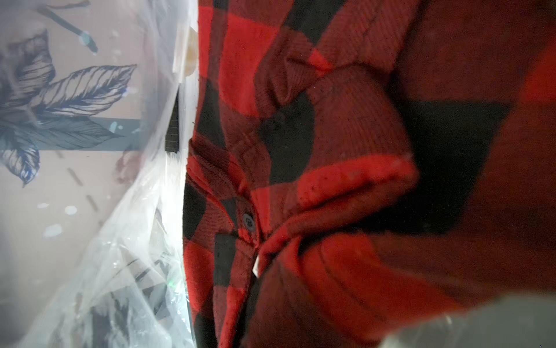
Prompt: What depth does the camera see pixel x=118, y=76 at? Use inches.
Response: Roughly 20 in

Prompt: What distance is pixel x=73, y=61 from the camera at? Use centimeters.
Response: Roughly 45 cm

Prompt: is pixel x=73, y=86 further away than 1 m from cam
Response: No

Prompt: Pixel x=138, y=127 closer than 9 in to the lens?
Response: No

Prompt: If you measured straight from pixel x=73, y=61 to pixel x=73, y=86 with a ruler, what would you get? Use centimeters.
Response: Roughly 5 cm

